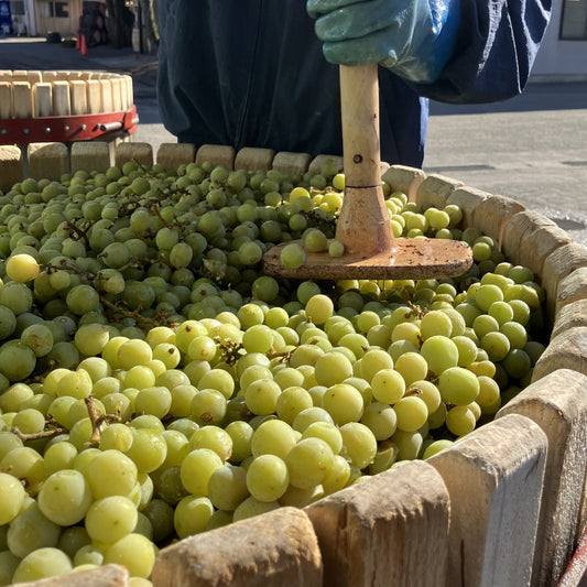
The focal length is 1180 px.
The depth of the green grape at 42,565 is 41.6 cm.
In camera coordinates, the wooden slat at 245,554 has a depth of 39.1 cm.
Measured in 3D, the distance from the wooden slat at 245,554 to the grape stem at 97,422 is 12.4 cm.
